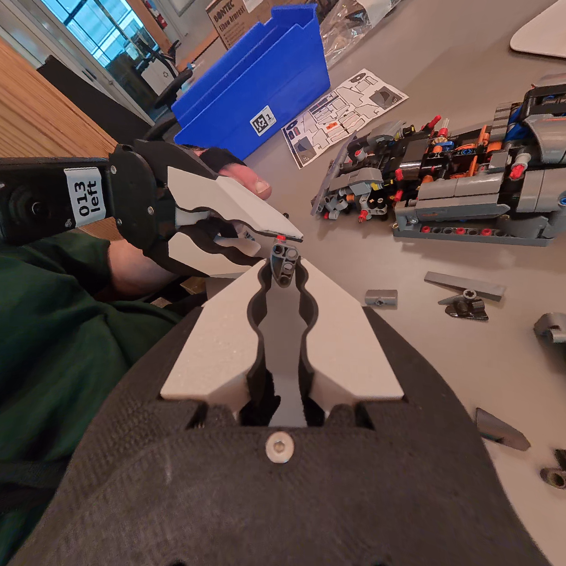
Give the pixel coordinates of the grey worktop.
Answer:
[429, 352]

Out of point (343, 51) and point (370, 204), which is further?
point (343, 51)

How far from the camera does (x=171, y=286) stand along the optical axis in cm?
53.5

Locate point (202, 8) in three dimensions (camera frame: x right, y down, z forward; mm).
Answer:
(-1559, -5278, 4574)

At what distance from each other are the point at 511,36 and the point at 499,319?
0.335m

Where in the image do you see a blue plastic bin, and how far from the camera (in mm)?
(254, 92), 379 mm

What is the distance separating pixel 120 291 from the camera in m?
0.393

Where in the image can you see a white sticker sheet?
(343, 116)

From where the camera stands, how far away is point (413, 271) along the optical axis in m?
0.202

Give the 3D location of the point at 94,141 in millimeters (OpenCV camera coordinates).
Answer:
(-418, -315, 527)

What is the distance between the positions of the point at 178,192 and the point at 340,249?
0.161 m

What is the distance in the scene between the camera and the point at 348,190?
23.2 cm

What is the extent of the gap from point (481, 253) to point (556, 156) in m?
0.068

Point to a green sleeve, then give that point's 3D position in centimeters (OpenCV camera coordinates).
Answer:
[61, 337], at (-21.2, 5.2, 22.7)

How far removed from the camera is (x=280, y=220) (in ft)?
0.488

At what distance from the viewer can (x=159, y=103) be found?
111.8 cm

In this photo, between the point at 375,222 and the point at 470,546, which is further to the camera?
the point at 375,222

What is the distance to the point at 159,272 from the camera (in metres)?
0.371

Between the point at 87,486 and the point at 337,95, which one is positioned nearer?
the point at 87,486

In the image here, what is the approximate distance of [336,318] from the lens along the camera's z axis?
0.289 ft

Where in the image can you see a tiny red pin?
(280,237)

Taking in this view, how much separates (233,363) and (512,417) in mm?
168
